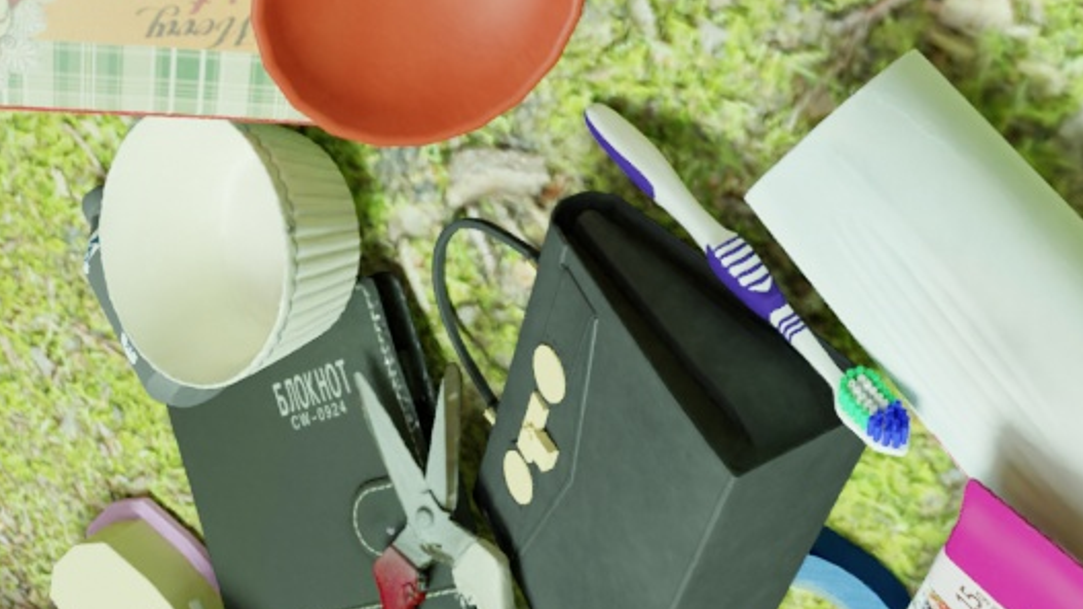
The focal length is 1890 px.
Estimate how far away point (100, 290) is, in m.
0.830
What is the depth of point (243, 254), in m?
0.755
